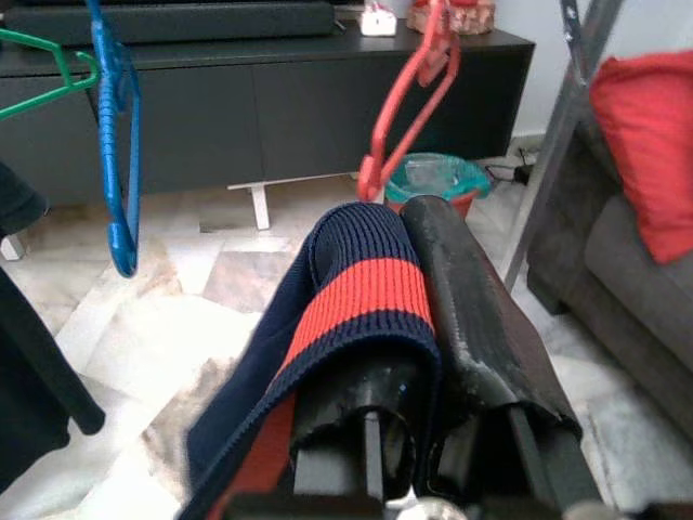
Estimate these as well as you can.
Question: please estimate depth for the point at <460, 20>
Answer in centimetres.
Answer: 121.2 cm

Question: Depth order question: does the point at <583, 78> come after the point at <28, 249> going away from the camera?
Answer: no

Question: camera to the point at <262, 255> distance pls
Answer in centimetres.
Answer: 129.1 cm

